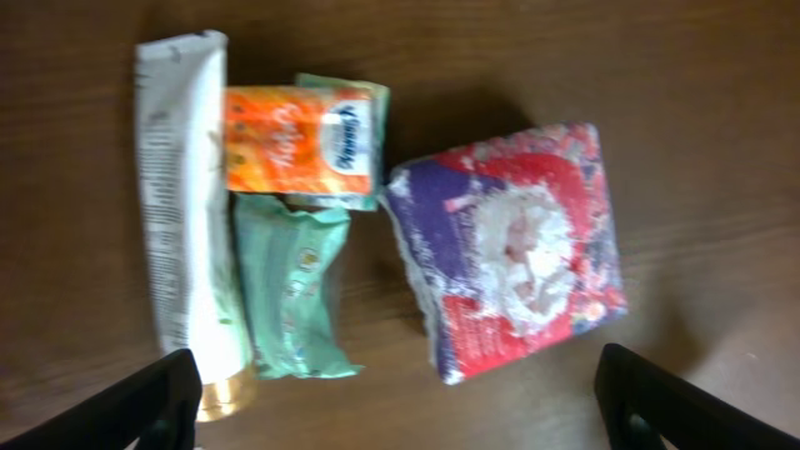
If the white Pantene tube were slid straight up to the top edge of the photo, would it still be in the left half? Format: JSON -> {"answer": "yes"}
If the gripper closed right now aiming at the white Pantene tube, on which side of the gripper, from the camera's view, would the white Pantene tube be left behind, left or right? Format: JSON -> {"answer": "left"}
